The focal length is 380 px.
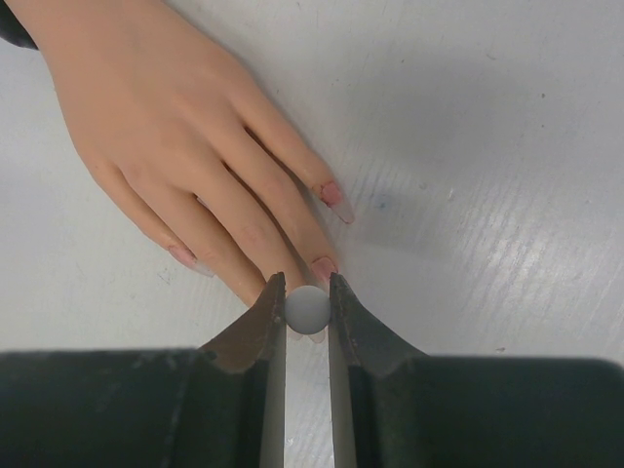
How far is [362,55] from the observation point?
0.159m

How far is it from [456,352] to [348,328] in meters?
0.090

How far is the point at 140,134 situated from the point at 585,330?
0.627 feet

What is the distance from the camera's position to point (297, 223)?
15.9 cm

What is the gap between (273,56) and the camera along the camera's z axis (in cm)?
16.9

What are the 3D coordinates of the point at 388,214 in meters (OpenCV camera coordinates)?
(0.032, -0.011, 0.163)

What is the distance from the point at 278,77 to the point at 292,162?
1.70 inches

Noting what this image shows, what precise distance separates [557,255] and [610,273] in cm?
1.9

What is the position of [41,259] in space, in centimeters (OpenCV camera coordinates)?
(-16.2, 1.2, 22.5)

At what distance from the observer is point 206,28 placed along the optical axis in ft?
0.575

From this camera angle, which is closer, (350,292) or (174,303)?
(350,292)

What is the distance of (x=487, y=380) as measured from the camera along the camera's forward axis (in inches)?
1.27

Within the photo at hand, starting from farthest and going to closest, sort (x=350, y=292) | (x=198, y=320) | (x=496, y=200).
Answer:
(x=198, y=320) > (x=496, y=200) > (x=350, y=292)

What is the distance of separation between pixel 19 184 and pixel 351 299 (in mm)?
220

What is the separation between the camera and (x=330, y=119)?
165mm

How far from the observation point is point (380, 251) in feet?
0.546

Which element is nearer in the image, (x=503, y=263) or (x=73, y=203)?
(x=503, y=263)

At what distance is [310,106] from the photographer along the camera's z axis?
0.167 meters

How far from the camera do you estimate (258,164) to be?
6.04 inches

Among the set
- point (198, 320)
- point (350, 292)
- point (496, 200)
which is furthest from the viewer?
point (198, 320)

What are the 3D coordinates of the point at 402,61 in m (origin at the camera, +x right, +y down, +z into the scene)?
(0.036, -0.072, 0.155)

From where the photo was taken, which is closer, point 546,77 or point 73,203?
point 546,77

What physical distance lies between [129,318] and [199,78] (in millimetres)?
137
